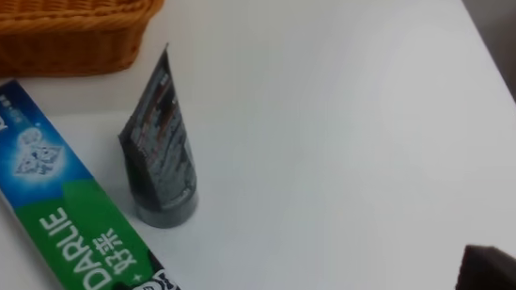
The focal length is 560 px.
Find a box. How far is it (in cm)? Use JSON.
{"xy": [70, 217], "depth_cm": 37.6}
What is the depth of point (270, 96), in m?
0.49
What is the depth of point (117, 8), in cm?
42.5
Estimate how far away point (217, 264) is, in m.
0.40
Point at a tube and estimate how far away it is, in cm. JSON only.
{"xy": [158, 156], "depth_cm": 35.0}
